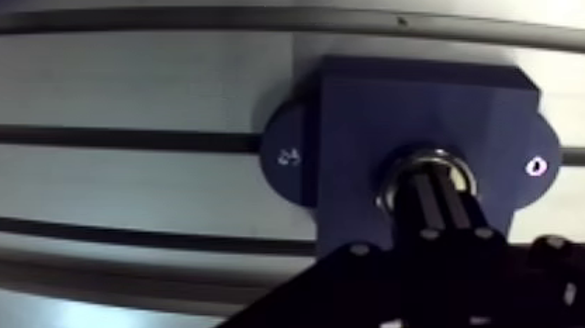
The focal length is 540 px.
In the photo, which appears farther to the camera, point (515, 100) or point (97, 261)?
point (97, 261)

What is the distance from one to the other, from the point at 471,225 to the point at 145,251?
0.16m

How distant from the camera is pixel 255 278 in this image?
9.69 inches

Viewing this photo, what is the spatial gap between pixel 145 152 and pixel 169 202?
24 millimetres

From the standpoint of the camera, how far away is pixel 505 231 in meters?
0.19

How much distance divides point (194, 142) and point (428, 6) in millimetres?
106

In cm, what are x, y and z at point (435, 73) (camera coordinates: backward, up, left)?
(-17.7, 3.1, -4.8)

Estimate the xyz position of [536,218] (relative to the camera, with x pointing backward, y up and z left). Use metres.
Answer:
(-0.219, -0.025, -0.107)

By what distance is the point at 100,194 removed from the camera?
0.750 ft

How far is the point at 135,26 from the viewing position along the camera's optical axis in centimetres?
19.8

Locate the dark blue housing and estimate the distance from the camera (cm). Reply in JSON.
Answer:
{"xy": [348, 128], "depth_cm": 17.8}

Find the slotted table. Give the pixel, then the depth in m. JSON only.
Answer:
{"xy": [94, 58], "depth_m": 0.199}

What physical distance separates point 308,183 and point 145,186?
7.1 centimetres

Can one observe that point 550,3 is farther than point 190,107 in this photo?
No

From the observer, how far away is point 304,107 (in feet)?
0.63

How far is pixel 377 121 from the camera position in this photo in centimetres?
17.6

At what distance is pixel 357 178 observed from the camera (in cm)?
18.6

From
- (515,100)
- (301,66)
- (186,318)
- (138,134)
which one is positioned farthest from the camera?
(186,318)

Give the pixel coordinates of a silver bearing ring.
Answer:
(422,161)

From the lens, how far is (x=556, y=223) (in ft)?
0.72
